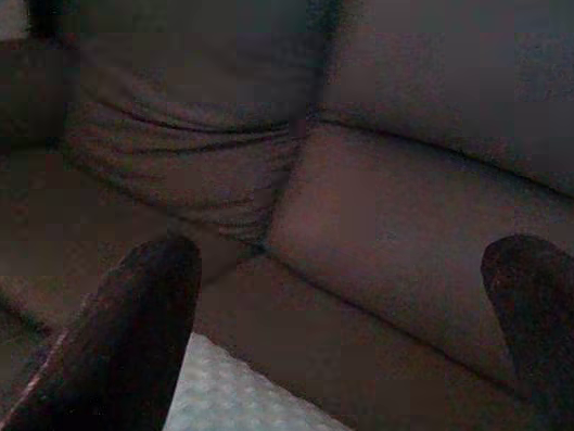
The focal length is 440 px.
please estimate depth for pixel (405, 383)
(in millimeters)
560

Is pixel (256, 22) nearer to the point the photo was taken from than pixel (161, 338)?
no

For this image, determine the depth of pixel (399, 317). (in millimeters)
632

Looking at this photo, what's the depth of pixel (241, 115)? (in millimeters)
753

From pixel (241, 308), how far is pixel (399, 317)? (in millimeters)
230

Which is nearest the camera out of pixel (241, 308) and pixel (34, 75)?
pixel (241, 308)

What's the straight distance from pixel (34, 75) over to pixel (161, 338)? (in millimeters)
1062

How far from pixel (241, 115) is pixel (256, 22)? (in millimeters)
149

